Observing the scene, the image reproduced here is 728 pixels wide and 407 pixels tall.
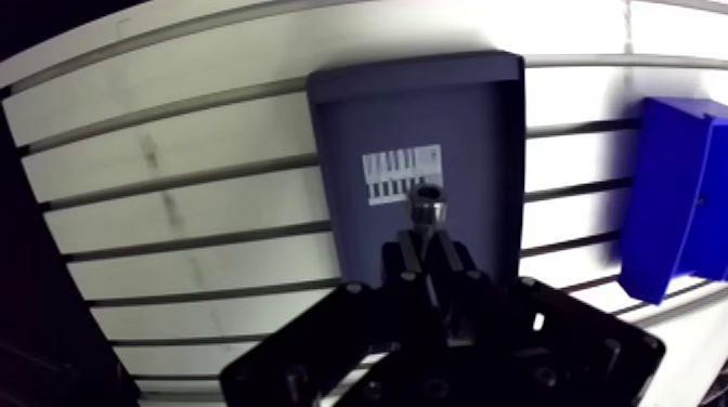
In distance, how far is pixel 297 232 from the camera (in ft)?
0.974

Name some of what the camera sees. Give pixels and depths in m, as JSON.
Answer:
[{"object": "tray", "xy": [477, 119], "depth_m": 0.252}]

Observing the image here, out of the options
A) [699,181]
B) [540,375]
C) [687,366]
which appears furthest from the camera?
[687,366]

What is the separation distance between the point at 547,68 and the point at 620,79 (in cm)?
6.5

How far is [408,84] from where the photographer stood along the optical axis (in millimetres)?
217

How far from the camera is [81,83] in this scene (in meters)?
0.234

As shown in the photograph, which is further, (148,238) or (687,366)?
(687,366)

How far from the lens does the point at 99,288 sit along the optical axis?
31.1 centimetres

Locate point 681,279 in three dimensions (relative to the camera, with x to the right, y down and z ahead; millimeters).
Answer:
(362, 78, 339)

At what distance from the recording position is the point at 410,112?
0.817 ft

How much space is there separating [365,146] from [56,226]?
258 mm

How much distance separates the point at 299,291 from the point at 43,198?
0.225 meters

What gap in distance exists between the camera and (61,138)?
10.11 inches

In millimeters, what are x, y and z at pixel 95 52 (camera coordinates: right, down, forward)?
(-172, -106, 231)

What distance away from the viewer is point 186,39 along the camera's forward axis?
0.227 meters

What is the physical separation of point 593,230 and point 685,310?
22.2 cm

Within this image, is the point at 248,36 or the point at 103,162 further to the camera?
the point at 103,162

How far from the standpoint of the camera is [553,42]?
234 mm
